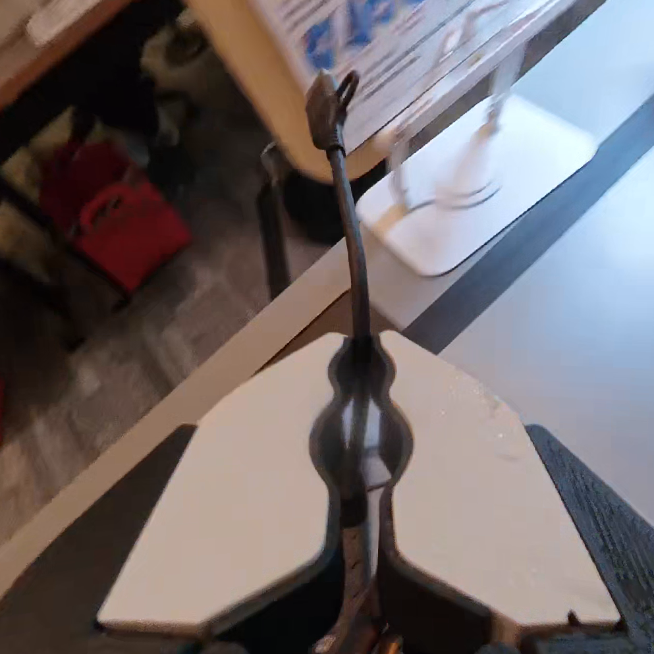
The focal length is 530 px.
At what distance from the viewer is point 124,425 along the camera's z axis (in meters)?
1.617

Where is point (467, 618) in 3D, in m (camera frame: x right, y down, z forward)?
(0.017, 0.036, 0.061)

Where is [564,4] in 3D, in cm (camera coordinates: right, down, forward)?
(19.6, -26.0, 44.9)

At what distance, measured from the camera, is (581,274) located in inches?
19.29

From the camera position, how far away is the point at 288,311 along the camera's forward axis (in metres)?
0.609

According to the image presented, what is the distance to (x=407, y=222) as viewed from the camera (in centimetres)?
60.2

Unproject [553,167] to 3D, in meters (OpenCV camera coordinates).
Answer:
(0.240, -0.164, 0.562)

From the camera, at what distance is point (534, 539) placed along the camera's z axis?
0.070 metres

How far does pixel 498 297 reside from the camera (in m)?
0.511

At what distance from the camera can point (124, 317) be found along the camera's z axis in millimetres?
1870

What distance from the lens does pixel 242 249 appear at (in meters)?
1.802

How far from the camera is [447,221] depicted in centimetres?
58.0
